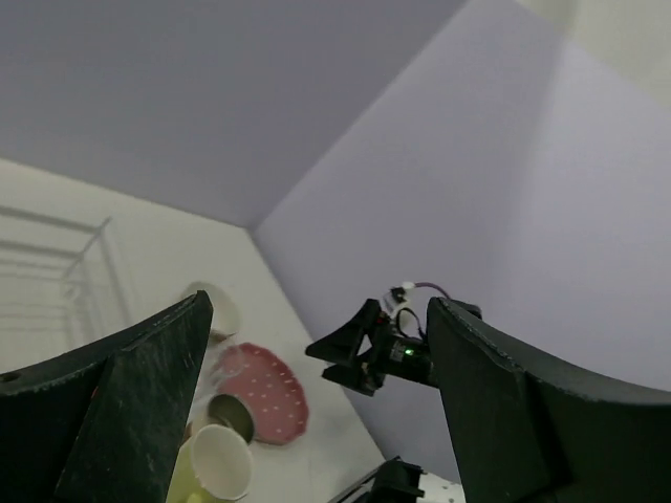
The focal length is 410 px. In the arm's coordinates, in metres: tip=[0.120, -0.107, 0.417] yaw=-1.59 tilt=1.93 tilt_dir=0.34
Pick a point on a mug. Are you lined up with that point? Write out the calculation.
Mug: at (213, 471)
Spot straight below the gripper: below the image
Offset right in the image ≈ 0.132 m
Offset up in the image ≈ 0.207 m
Image right, in the arm's axes = (cos(yaw), sin(yaw)) = (cos(-1.59), sin(-1.59)) = (-0.019, -1.000)
Image up, in the arm's axes = (-sin(yaw), cos(yaw)) = (1.000, -0.019)
Move = offset right · image right + offset up · image up = 0.132 · (-0.019, -1.000) + 0.207 · (1.000, -0.019) = (0.204, -0.136) m
Target = tip + move = (0.120, -0.107) + (0.204, -0.136) = (0.324, -0.243) m
Distance to move = √(0.204² + (-0.136)²) = 0.245 m
Lined up (within 0.02 m)? 0.245 ≥ 0.02, so no
